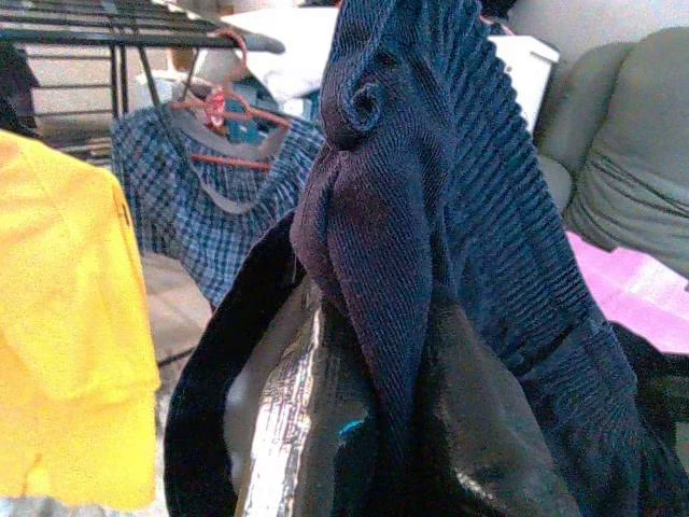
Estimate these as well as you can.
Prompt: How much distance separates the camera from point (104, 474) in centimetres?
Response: around 57 cm

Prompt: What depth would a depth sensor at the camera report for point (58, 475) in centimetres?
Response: around 57 cm

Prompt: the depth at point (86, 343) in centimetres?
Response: around 49 cm

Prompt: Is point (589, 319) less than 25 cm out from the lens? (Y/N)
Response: Y

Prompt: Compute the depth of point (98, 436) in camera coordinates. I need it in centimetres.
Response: around 54 cm

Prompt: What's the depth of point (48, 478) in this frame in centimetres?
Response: around 57 cm

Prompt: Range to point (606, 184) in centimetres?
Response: around 112 cm

